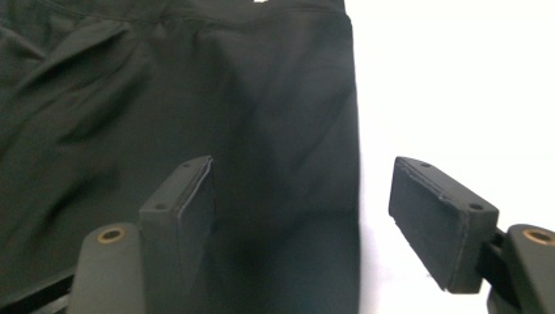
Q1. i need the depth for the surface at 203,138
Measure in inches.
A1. 6.7 in

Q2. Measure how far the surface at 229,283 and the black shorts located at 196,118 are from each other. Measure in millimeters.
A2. 105 mm

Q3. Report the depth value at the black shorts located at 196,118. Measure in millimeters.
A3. 178 mm

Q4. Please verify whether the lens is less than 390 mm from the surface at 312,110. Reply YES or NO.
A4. YES

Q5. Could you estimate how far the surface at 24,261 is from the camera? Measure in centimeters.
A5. 12.7 cm

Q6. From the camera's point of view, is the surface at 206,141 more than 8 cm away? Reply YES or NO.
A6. YES

